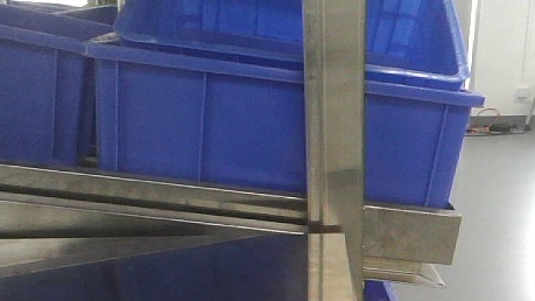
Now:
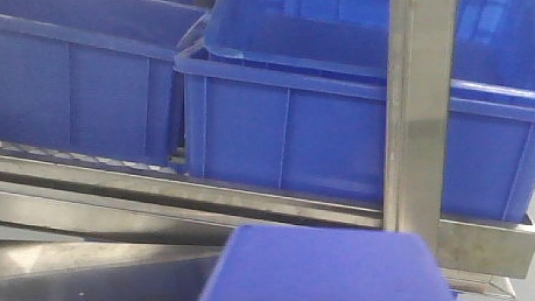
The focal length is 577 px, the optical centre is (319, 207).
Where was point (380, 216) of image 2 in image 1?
[304, 206]
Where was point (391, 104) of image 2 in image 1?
[308, 80]
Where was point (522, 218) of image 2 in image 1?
[445, 204]
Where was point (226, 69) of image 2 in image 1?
[139, 54]
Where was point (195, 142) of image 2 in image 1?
[106, 135]
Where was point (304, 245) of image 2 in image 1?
moved
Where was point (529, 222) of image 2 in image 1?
[452, 208]
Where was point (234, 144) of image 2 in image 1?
[150, 135]
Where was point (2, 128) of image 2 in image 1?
out of view
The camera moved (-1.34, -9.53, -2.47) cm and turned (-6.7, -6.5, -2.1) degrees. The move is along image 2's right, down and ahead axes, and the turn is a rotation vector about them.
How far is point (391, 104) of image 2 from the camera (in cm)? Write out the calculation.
Match in image 1: (308, 80)
Lens distortion: small
With the camera's turn undone = (308, 80) rotated by (6.7, 6.5, 2.1) degrees = (381, 7)
Parallax in y = 7 - 104 = -97 px
Pixels from centre = 7 - 207 = -200 px
Depth = (focal length * move down - pixels from centre * move ahead) / parallax = (577 * (-9.53) - (-200) * (-2.47)) / (-97) = (-5498.81 - 494) / (-97) = -5992.81 / (-97) = 61.8 cm
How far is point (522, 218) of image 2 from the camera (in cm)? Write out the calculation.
Match in image 1: (445, 204)
Lens distortion: small
With the camera's turn undone = (445, 204) rotated by (6.7, 6.5, 2.1) degrees = (518, 141)
Parallax in y = 141 - 218 = -77 px
Pixels from centre = 141 - 207 = -66 px
Depth = (focal length * move down - pixels from centre * move ahead) / parallax = (577 * (-9.53) - (-66) * (-2.47)) / (-77) = (-5498.81 - 163.02) / (-77) = -5661.83 / (-77) = 73.5 cm
